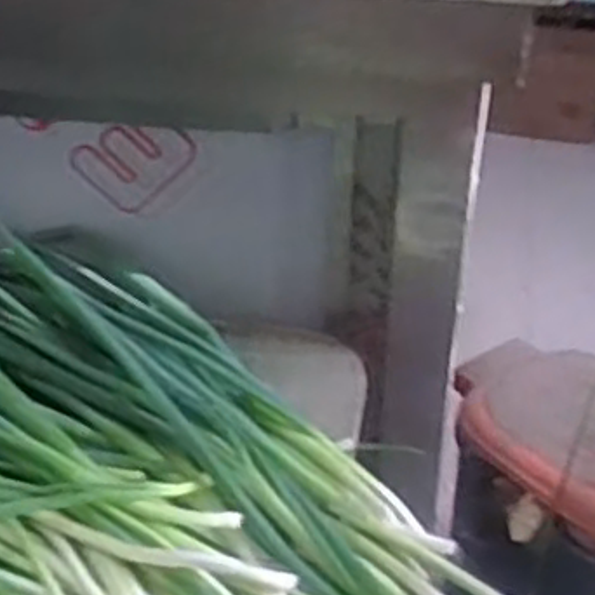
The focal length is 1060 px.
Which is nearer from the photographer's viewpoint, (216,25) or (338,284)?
(216,25)

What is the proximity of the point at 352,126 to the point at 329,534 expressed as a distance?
26.2 centimetres

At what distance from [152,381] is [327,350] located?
141 millimetres

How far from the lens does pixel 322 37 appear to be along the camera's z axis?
2.105 feet

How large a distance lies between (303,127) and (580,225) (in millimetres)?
921

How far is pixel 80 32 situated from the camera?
2.187 ft

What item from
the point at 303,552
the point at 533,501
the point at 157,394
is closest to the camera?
the point at 303,552

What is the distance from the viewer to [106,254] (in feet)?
2.585

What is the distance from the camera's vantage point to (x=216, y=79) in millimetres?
688

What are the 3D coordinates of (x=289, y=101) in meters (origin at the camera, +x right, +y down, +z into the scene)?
(-0.006, -0.125, 0.689)

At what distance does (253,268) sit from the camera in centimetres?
79.0

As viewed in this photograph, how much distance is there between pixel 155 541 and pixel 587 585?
1.507 ft

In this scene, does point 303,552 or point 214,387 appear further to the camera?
point 214,387

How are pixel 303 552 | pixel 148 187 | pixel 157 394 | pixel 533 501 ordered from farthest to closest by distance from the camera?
pixel 533 501
pixel 148 187
pixel 157 394
pixel 303 552

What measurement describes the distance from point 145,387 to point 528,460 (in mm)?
338

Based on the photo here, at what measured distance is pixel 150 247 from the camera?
2.580 feet

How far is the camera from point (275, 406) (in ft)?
2.311

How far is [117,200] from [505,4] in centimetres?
31.7

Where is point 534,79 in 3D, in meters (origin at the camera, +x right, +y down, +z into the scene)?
(0.349, -0.321, 1.610)

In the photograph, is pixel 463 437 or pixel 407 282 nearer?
pixel 407 282

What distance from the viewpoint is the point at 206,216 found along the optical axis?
0.766 meters

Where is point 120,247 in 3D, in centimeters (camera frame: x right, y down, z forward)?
(-13.2, -3.7, 78.8)

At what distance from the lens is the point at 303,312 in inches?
31.96
